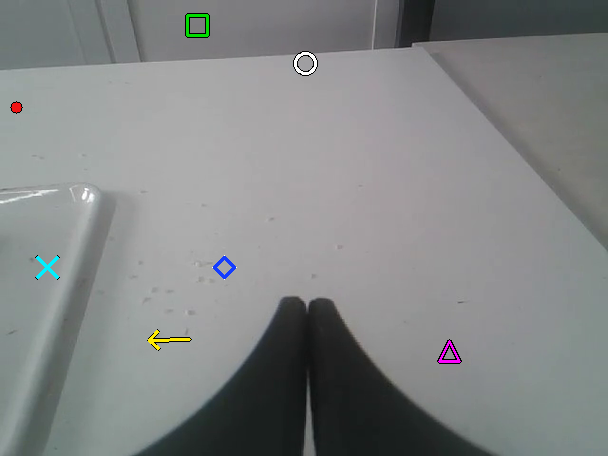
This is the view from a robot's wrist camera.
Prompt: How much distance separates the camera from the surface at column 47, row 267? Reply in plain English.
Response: The scene depth at the surface at column 47, row 267 is 365 millimeters.

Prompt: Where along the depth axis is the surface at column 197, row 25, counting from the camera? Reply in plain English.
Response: The surface at column 197, row 25 is at a depth of 923 millimeters.

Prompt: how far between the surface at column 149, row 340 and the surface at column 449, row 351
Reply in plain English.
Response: Going straight from the surface at column 149, row 340 to the surface at column 449, row 351 covers 195 millimeters.

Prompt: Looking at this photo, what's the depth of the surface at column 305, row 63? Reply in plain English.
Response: The z-distance from the camera to the surface at column 305, row 63 is 712 millimeters.

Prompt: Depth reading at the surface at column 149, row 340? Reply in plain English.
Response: The surface at column 149, row 340 has a depth from the camera of 310 millimeters.

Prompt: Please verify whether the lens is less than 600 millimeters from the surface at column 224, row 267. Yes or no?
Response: Yes

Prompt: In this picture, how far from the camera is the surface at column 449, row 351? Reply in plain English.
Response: Seen from the camera, the surface at column 449, row 351 lies at a depth of 301 millimeters.

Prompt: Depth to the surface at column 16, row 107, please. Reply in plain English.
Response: The surface at column 16, row 107 has a depth from the camera of 594 millimeters.

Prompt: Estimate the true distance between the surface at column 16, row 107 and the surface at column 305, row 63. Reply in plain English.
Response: In the real scene, the surface at column 16, row 107 and the surface at column 305, row 63 are separated by 394 millimeters, point to point.

